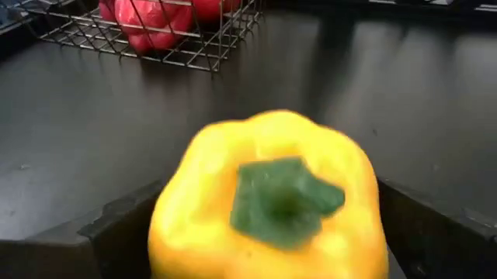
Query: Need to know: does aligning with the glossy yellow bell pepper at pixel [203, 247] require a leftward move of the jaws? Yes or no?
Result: yes
